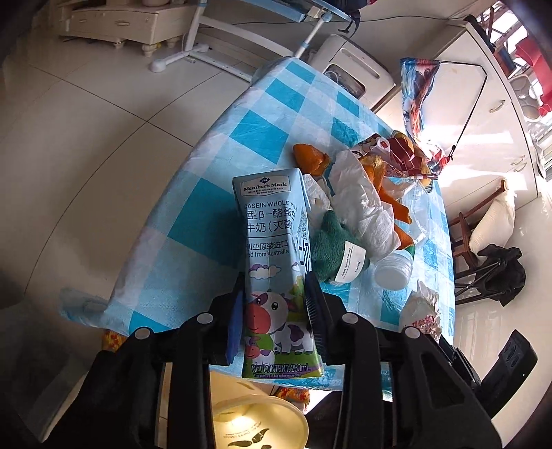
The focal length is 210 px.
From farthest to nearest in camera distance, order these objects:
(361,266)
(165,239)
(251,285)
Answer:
(361,266) → (165,239) → (251,285)

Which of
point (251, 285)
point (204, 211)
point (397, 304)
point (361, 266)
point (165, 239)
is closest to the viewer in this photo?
point (251, 285)

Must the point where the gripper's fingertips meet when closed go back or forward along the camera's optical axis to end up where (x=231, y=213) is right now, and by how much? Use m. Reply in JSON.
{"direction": "forward", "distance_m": 0.033}

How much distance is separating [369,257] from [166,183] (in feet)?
1.940

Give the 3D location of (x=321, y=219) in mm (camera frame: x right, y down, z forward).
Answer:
(39, -4, 176)

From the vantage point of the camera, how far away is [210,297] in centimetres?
13.2

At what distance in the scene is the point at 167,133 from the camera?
2.078 feet

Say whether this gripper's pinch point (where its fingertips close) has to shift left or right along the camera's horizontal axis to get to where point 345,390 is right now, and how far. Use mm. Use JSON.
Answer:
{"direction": "right", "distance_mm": 22}

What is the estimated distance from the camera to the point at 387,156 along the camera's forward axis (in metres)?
0.207

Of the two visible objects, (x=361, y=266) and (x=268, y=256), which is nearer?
(x=268, y=256)

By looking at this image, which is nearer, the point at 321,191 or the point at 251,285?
the point at 251,285

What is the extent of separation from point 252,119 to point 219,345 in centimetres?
21.7

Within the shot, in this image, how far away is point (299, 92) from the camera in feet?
0.934

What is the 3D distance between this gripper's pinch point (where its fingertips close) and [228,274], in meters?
0.035

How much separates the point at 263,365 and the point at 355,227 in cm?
13.8

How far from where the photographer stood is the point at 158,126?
627 millimetres

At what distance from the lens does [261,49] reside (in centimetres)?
91.2

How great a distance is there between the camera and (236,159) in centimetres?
18.4

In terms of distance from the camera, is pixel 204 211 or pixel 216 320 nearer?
pixel 216 320

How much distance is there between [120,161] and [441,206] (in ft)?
2.985

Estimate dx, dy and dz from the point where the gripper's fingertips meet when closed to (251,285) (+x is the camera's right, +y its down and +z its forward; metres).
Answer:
(-0.012, -0.003, -0.022)

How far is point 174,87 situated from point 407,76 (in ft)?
3.232

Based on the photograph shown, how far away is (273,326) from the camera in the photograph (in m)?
0.097

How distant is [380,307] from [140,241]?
232mm

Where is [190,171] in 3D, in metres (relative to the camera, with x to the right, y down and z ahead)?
(-0.068, -0.043, 0.159)

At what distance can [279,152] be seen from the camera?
0.213 meters

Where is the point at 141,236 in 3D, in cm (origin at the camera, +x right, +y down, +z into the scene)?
(-9.2, 0.8, 12.6)
